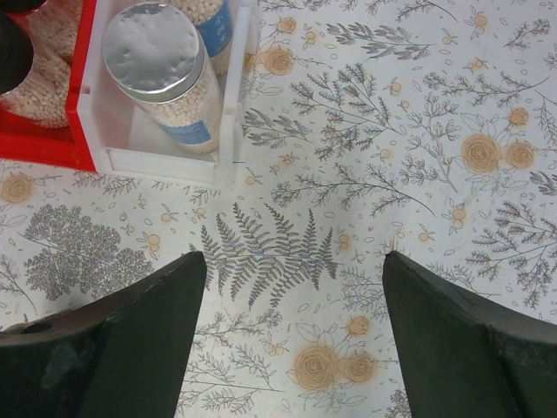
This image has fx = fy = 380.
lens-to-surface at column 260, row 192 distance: 14.5 inches
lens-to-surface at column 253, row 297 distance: 14.2 inches
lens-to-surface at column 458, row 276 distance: 14.1 inches
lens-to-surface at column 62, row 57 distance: 14.0 inches
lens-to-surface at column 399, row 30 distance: 15.0 inches
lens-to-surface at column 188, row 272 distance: 5.1 inches
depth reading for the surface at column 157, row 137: 14.6 inches
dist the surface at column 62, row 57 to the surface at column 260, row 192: 8.7 inches
